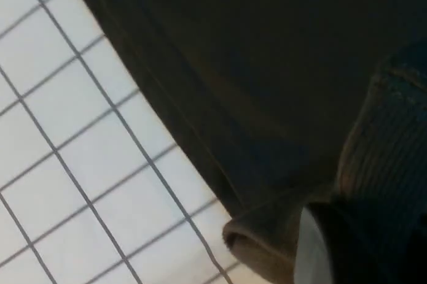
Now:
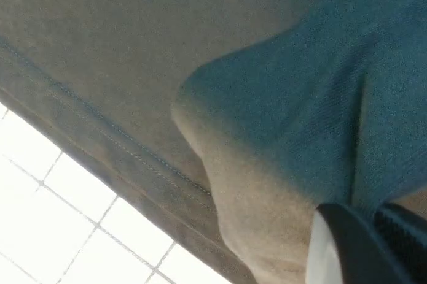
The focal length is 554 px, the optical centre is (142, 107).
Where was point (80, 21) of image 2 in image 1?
out of view
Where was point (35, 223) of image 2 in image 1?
[25, 34]
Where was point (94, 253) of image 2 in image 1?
[66, 75]
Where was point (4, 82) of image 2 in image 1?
out of view
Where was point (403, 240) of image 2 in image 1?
on the gripper
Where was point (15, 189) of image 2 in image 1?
[18, 0]
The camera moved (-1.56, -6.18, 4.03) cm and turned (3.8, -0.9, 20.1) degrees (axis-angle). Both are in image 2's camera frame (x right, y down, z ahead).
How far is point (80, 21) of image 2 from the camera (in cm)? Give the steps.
Same point in image 1: out of view, so can't triangulate
Depth ≈ 30.3 cm
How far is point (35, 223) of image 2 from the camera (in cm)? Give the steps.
Same point in image 1: (25, 34)
Lens distortion: small
With the camera's turn undone = (25, 34) rotated by (-3.8, 0.9, -20.1) degrees = (23, 113)
Shift in y = 113 - 223 = -110 px
Pixels from centre = 113 - 107 = 6 px
Depth = (focal length × move down - pixels from centre × move ahead) / shift = (554 × (-6.18) - 6 × 4.03) / (-110) = (-3423.72 - 24.18) / (-110) = -3447.9 / (-110) = 31.3 cm
